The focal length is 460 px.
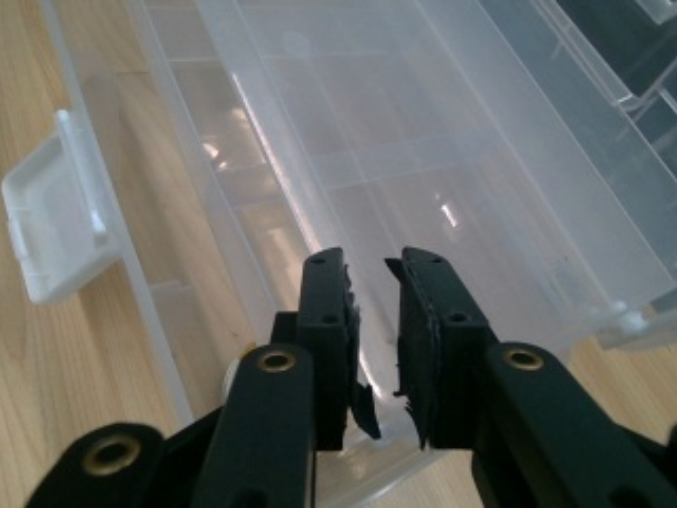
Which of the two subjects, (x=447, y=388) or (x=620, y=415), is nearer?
(x=447, y=388)

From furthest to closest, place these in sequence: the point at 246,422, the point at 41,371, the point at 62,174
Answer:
the point at 41,371, the point at 62,174, the point at 246,422

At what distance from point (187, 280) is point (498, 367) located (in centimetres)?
24.1

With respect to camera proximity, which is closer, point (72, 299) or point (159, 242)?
point (72, 299)

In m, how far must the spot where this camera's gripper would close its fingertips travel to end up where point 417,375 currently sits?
0.031

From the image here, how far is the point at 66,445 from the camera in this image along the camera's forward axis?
0.220m

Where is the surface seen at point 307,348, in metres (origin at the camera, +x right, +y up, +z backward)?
(-0.005, -0.016, -0.078)

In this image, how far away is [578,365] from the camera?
36.4 cm

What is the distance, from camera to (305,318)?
0.080 m

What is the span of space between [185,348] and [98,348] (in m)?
0.045

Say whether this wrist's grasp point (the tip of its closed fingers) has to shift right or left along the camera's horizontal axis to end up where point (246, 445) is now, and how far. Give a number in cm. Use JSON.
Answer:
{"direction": "left", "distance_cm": 1.9}

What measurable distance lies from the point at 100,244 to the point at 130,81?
206 millimetres

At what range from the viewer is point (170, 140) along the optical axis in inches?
12.76

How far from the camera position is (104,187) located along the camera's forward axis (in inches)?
7.09

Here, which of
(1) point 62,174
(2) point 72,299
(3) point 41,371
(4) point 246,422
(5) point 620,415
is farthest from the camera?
(5) point 620,415

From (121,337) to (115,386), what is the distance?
0.026 meters

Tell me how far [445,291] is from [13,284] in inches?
9.84

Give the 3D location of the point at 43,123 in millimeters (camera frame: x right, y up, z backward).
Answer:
(-191, 84, -295)

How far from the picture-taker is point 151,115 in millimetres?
328

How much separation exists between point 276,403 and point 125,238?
14.0cm

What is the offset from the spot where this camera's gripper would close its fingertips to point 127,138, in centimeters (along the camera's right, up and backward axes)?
(-15.2, 8.5, -20.0)

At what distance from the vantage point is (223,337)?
272 millimetres

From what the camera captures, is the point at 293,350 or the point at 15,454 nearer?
the point at 293,350

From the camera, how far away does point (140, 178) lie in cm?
30.1

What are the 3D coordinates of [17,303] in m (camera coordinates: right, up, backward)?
(-0.170, -0.026, -0.241)

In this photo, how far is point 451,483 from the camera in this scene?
28.1 centimetres

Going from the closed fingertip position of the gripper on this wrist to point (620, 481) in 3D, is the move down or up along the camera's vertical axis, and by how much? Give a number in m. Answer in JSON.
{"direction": "down", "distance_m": 0.018}
